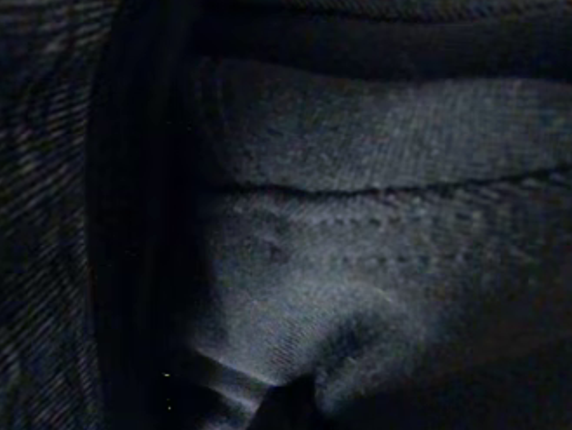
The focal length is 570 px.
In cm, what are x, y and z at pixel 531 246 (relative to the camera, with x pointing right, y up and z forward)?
(2.7, -0.3, 6.1)

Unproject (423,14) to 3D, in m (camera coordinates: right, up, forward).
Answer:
(0.016, 0.023, 0.065)

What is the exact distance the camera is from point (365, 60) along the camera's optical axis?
70 millimetres

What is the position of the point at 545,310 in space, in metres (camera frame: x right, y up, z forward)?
(0.030, -0.011, 0.064)

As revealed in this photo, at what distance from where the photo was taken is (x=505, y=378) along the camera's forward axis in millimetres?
71

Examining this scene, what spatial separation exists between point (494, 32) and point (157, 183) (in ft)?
0.18

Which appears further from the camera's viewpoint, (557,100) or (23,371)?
(23,371)

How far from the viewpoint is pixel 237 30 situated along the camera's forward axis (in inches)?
3.13

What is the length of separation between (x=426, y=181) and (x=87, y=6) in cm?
4.9

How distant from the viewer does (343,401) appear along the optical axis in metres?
0.08

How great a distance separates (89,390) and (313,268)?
0.145ft

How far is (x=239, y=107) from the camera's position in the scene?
0.260 ft

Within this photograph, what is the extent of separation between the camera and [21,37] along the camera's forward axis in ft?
0.22

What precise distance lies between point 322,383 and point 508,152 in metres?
0.04

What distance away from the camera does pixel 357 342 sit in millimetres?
79

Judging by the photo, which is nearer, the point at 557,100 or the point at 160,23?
the point at 557,100

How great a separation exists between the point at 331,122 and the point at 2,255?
4.6cm

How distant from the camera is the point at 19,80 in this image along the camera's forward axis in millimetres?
70

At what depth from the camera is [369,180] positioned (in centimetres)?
7.0

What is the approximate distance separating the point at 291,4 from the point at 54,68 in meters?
0.03
